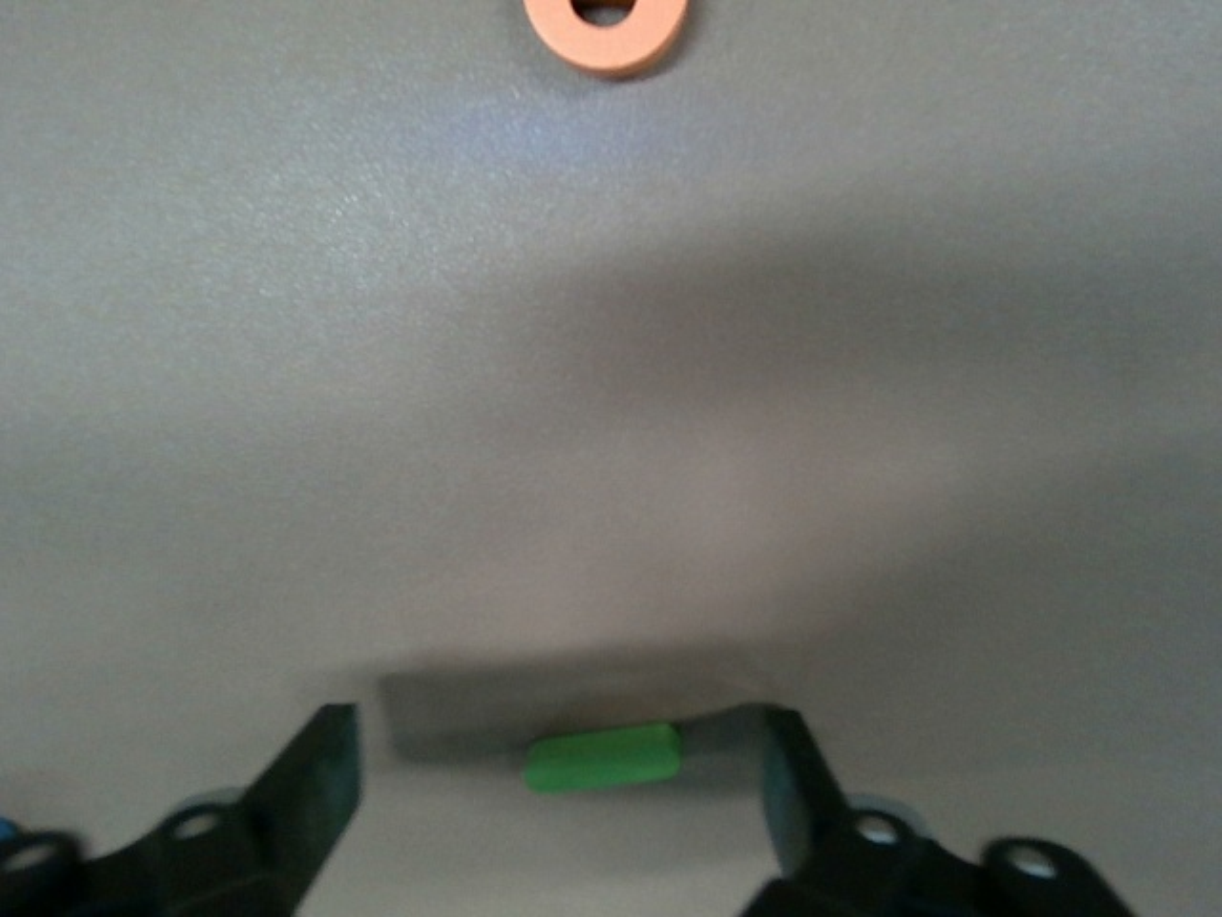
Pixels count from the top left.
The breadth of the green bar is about 0.01 m.
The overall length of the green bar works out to 0.03 m.
